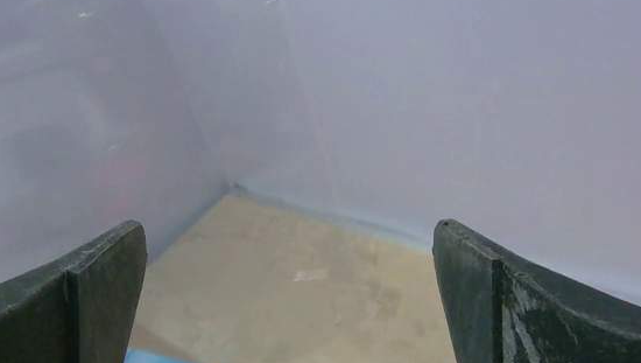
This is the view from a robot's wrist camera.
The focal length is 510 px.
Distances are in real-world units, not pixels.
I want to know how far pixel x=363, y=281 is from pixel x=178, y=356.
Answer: 28.0cm
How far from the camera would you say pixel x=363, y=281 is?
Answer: 72.5cm
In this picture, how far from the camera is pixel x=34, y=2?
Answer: 69.5cm
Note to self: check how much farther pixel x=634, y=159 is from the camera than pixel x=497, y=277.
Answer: 41.1cm
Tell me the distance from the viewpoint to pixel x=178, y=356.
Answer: 70.3cm
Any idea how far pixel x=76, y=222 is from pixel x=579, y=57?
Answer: 74.5cm
